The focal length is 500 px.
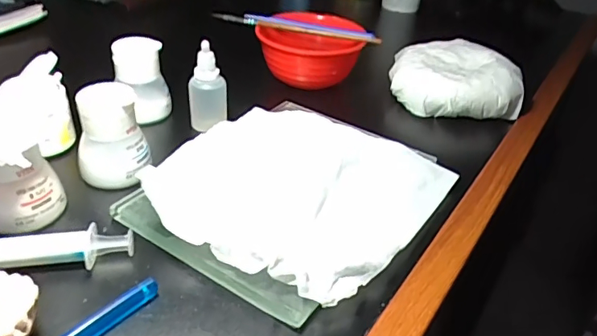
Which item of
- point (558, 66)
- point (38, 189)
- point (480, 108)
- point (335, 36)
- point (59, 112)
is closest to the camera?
point (38, 189)

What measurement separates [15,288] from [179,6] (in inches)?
23.37

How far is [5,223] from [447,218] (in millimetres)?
288

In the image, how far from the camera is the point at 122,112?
0.333m

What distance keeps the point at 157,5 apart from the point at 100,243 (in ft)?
1.934

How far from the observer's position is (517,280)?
111.2 cm

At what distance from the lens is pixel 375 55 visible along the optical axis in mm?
502

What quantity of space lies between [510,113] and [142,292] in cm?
36.8

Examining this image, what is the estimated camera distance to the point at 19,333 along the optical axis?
227mm

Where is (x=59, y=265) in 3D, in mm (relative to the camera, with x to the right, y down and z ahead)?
(-138, 56, 285)

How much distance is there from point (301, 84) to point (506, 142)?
19.7 centimetres

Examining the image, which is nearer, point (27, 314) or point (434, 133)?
point (27, 314)

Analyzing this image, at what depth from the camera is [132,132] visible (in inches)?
13.56

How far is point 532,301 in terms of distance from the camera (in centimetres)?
114.1

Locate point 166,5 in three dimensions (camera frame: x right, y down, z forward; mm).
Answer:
(-205, -253, 771)

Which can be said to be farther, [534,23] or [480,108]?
[534,23]

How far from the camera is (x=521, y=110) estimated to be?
0.473 m

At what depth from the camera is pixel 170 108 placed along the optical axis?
0.442 m

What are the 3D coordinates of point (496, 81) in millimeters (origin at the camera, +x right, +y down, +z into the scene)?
(181, -79, 455)

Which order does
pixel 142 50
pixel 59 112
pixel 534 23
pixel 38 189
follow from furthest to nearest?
pixel 534 23 → pixel 142 50 → pixel 59 112 → pixel 38 189

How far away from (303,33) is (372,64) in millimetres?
77

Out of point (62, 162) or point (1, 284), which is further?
point (62, 162)

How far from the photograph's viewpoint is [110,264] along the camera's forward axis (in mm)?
297
